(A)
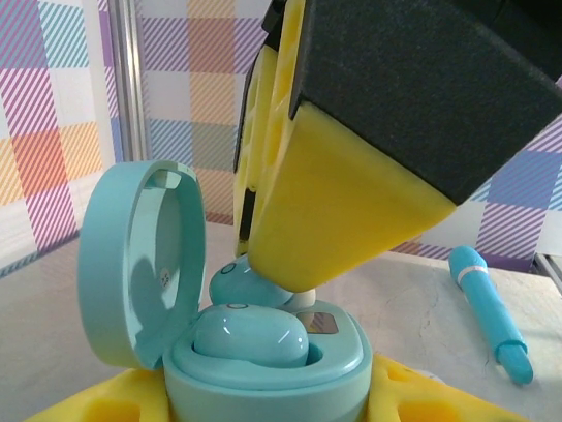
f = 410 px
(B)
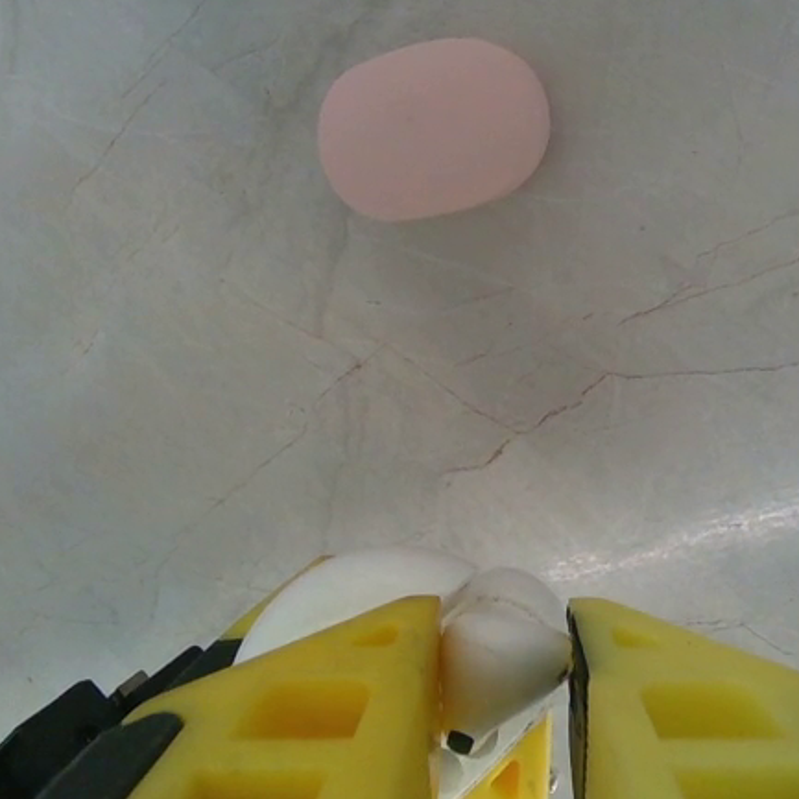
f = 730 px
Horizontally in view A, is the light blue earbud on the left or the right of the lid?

right

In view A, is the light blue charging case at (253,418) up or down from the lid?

down

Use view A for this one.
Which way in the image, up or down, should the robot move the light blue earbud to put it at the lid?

up

